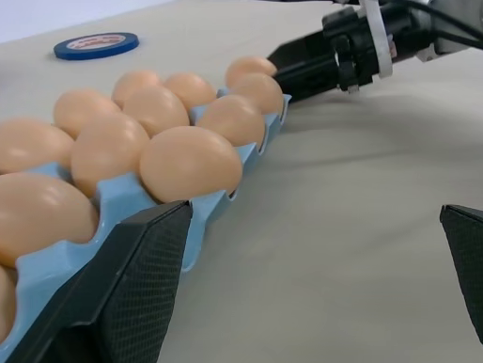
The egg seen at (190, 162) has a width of five centimetres.
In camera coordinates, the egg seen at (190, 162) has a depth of eighteen centimetres.
